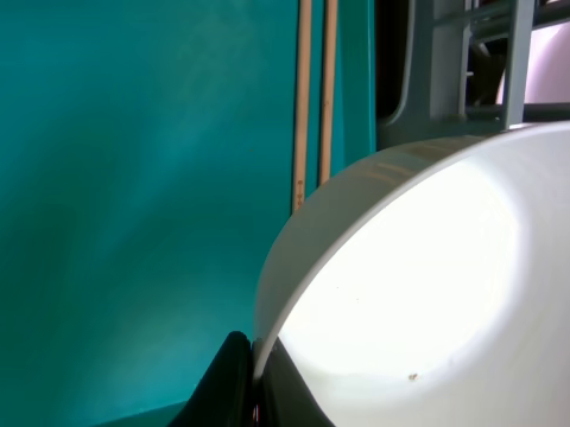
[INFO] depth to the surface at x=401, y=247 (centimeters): 12.3
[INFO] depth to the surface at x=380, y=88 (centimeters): 26.2
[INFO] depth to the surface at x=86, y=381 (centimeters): 24.1
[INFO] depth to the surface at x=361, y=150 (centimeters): 26.3
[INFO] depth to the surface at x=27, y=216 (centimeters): 20.8
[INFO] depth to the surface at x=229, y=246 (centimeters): 25.5
